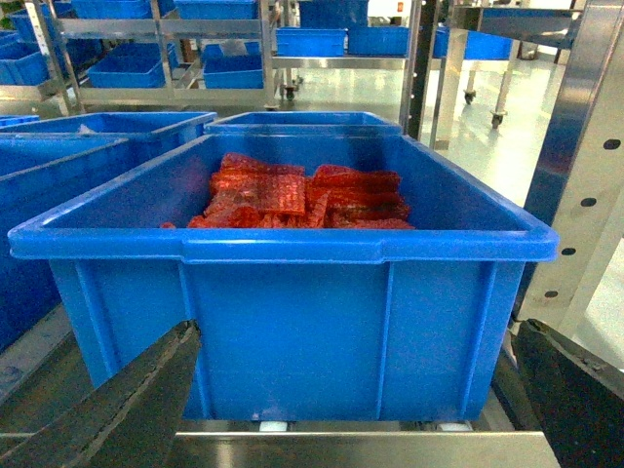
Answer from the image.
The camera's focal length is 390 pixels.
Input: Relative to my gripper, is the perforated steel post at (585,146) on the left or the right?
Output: The answer is right.
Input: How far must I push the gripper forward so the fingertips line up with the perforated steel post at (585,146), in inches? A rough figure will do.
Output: Approximately 9 in.
